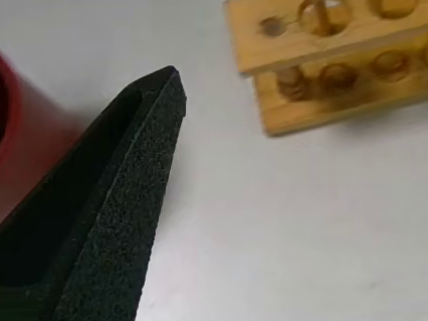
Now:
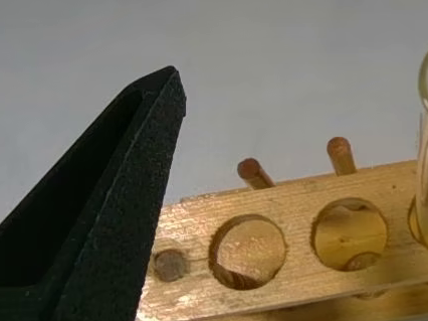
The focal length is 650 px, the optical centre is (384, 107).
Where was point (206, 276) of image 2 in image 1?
[298, 31]
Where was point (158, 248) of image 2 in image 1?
[262, 16]
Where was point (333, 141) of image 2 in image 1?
out of view
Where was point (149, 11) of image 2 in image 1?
out of view
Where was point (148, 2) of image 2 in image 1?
out of view
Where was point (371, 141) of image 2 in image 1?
out of view
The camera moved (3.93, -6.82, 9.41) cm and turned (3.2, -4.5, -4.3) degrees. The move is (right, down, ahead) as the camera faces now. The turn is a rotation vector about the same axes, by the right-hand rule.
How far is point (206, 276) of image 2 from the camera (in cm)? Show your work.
Match in image 1: (298, 31)
Lens distortion: small
Without the rotation = (298, 31) rotated by (-3.2, 4.5, 4.3) degrees = (354, 64)
Shift in y = 64 - 276 = -212 px
Pixels from centre = 64 - 107 = -43 px
Depth = (focal length · move down - pixels from centre · move ahead) / shift = (650 · (-6.82) - (-43) · 9.41) / (-212) = (-4433 - (-404.63)) / (-212) = -4028.37 / (-212) = 19.0 cm
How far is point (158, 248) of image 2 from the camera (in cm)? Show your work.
Match in image 1: (262, 16)
Lens distortion: small
Without the rotation = (262, 16) rotated by (-3.2, 4.5, 4.3) degrees = (320, 47)
Shift in y = 47 - 248 = -201 px
Pixels from centre = 47 - 107 = -60 px
Depth = (focal length · move down - pixels from centre · move ahead) / shift = (650 · (-6.82) - (-60) · 9.41) / (-201) = (-4433 - (-564.6)) / (-201) = -3868.4 / (-201) = 19.2 cm
